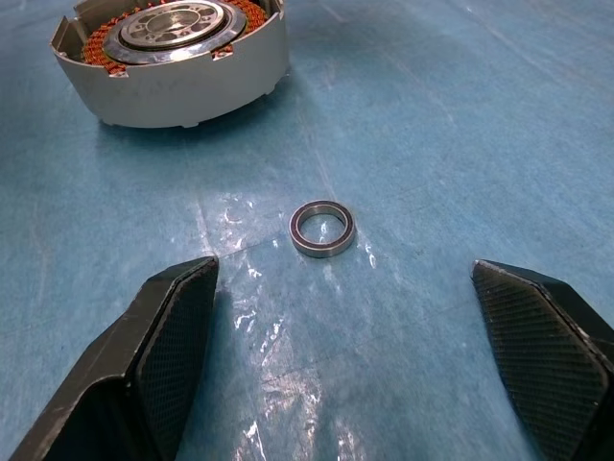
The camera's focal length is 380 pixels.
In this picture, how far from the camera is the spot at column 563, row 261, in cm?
Maybe 10.6 cm.
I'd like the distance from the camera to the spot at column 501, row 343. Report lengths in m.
That's 0.086 m.
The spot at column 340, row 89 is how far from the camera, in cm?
Around 16.9 cm.
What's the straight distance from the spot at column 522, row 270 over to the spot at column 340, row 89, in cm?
They're about 11.5 cm apart.
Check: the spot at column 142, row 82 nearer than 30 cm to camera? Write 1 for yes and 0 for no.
1
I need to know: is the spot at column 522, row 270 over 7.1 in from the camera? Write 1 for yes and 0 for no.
0
